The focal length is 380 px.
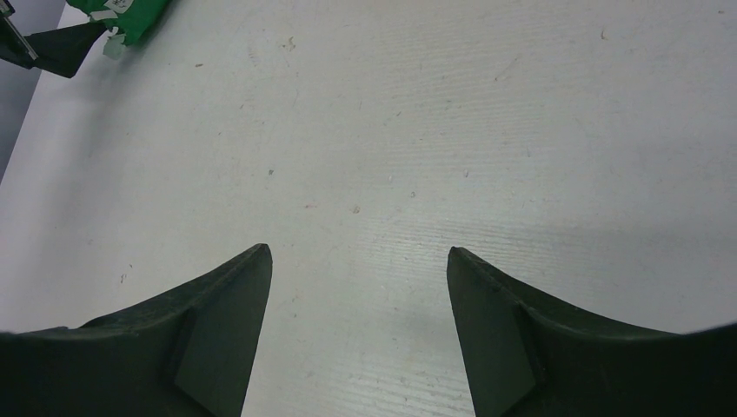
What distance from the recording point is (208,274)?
109 mm

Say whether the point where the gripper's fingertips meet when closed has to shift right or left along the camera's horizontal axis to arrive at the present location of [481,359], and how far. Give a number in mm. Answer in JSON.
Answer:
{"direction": "right", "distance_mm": 36}

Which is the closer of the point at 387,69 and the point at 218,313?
the point at 218,313

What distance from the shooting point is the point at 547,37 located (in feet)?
0.796

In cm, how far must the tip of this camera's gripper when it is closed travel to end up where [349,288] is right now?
11.7

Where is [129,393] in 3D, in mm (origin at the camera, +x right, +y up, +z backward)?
(-38, -30, -60)

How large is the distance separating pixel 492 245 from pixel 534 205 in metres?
0.033

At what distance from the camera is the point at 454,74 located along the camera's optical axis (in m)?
0.266

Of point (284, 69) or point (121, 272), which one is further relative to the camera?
point (121, 272)

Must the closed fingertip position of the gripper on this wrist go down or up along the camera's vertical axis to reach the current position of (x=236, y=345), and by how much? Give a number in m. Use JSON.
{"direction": "down", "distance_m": 0.022}

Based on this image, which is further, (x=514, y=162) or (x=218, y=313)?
(x=514, y=162)

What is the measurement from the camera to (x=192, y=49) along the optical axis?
425 mm

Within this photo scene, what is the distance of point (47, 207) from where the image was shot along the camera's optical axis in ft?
1.593

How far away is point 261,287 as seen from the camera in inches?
5.32

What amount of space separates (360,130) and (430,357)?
6.63 inches

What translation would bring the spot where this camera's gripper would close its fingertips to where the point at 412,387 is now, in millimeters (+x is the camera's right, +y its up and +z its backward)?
(31, -89, -75)

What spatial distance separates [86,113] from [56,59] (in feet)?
0.292

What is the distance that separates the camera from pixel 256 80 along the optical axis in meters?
0.361

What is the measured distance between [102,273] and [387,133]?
34.0 centimetres

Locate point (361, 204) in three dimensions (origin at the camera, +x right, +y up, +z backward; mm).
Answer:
(-3, 2, -273)

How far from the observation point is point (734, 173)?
0.182m

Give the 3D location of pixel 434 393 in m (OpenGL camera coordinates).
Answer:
(0.040, -0.108, -0.218)

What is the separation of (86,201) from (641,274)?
0.541 meters

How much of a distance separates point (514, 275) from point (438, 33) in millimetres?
184

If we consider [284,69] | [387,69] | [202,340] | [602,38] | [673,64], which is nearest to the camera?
[202,340]

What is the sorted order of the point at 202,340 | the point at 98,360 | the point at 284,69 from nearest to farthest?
the point at 98,360
the point at 202,340
the point at 284,69

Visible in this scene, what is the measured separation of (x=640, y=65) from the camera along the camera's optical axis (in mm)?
213
